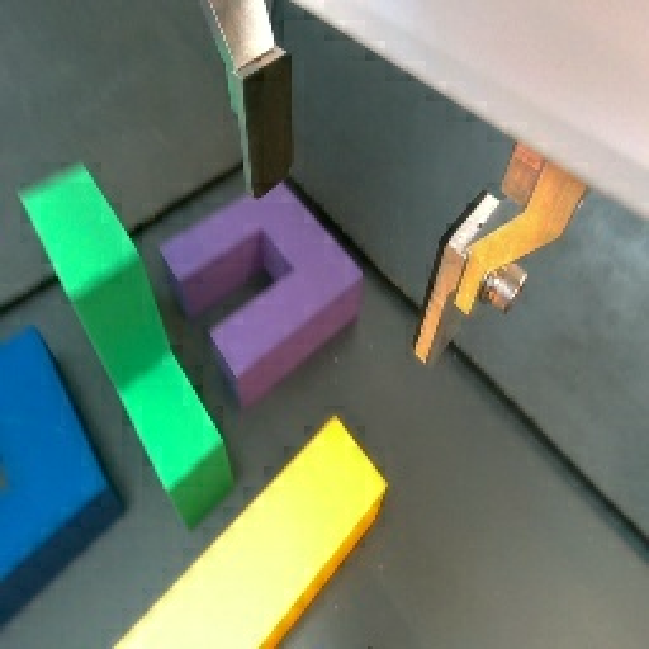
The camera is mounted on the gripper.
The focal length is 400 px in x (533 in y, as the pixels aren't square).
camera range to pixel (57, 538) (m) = 0.186
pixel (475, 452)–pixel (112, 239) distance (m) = 0.216
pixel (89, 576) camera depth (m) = 0.200
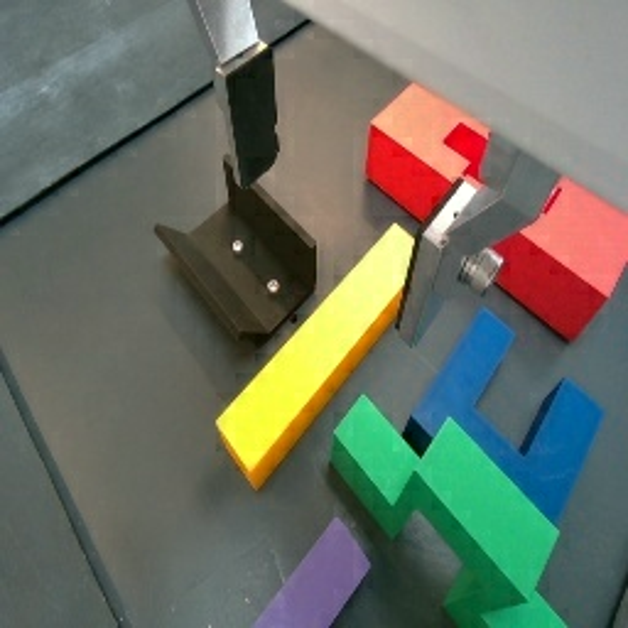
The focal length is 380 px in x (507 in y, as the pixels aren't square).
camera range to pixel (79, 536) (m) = 0.267
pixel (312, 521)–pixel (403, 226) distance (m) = 0.233
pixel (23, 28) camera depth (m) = 0.394
